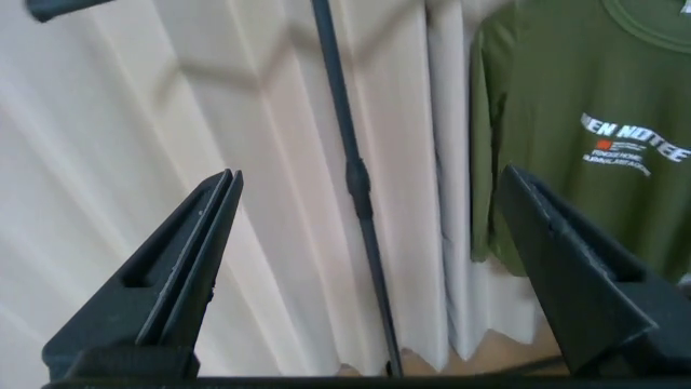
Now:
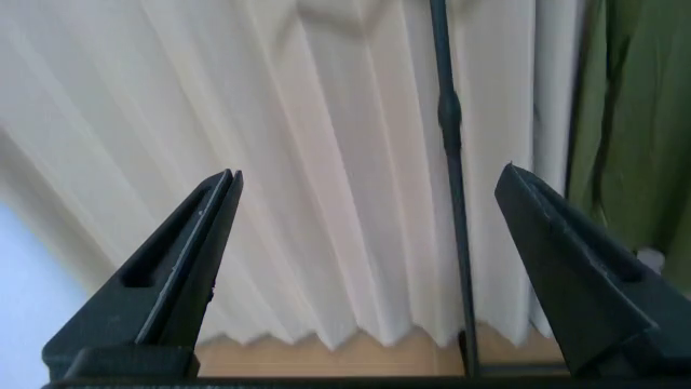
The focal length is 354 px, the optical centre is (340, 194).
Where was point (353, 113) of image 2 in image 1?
[256, 170]
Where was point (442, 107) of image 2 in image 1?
[350, 176]
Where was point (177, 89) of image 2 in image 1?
[31, 153]
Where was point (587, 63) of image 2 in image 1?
[477, 114]
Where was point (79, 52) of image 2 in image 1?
out of view
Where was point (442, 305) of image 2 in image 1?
[367, 343]
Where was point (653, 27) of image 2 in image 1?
[527, 88]
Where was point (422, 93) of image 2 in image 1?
[327, 147]
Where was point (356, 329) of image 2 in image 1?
[283, 379]
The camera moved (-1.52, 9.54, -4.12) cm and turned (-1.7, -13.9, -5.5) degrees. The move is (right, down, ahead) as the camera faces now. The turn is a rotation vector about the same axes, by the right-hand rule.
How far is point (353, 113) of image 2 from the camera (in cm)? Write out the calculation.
Match in image 1: (256, 170)
Lens distortion: small
Corrected for the turn = (256, 170) rotated by (1.7, 13.9, 5.5) degrees = (346, 156)
Parallax in y = 156 − 113 = 43 px
Pixels from centre = 156 − 194 = -38 px
Depth = (focal length × move down − pixels from centre × move ahead) ÷ parallax = (354 × 9.54 − (-38) × (-4.12)) ÷ 43 = (3377.16 − 156.56) ÷ 43 = 3220.6 ÷ 43 = 74.9 cm
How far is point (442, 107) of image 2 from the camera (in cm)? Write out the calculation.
Match in image 1: (350, 176)
Lens distortion: small
Corrected for the turn = (350, 176) rotated by (1.7, 13.9, 5.5) degrees = (441, 170)
Parallax in y = 170 − 107 = 63 px
Pixels from centre = 170 − 194 = -24 px
Depth = (focal length × move down − pixels from centre × move ahead) ÷ parallax = (354 × 9.54 − (-24) × (-4.12)) ÷ 63 = (3377.16 − 98.88) ÷ 63 = 3278.28 ÷ 63 = 52.0 cm
